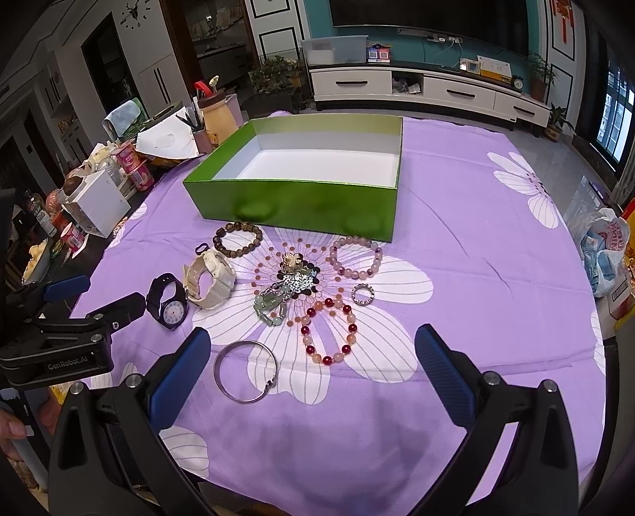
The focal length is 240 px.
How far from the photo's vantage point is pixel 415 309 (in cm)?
21.3

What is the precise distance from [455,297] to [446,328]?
0.035 meters

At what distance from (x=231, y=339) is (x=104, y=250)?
1.260 feet

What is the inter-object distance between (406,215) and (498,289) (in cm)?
14.5

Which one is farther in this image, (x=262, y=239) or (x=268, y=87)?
(x=268, y=87)

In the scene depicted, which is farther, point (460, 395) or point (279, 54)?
point (279, 54)

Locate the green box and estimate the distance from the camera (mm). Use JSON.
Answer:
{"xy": [301, 198], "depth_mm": 252}

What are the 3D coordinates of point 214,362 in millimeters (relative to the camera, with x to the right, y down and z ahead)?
(-96, 101, 207)

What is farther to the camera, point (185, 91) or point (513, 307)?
point (185, 91)

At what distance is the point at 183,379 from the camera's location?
0.078m

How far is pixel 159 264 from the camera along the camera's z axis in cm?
30.4

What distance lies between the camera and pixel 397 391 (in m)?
0.171

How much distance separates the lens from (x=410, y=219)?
28.3 centimetres

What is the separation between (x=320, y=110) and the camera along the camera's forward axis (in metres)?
1.717

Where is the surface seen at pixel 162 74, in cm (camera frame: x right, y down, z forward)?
(-169.5, -205.1, 174.4)

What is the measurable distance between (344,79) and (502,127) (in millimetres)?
1351

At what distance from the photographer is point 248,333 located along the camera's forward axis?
225 millimetres

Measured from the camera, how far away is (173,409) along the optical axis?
0.218 ft
